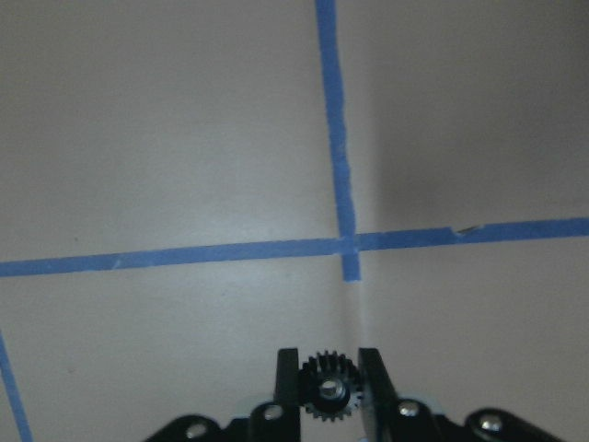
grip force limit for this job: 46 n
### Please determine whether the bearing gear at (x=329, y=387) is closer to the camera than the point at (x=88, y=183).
yep

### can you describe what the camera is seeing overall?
the camera looks down at a plain greyish surface marked with strips of blue tape, two of which cross near the middle. at the bottom edge, black gripper fingers with metal screws sit on either side of a small dark toothed gear. nothing else is lying on the surface.

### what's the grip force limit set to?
46 n

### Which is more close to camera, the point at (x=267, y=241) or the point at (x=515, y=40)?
It's the point at (x=515, y=40).

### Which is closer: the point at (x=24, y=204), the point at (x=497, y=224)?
the point at (x=497, y=224)

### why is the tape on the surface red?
the tape is actually blue, not red.

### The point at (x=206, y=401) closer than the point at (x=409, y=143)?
nope

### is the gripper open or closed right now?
it's closed around a small dark gear.

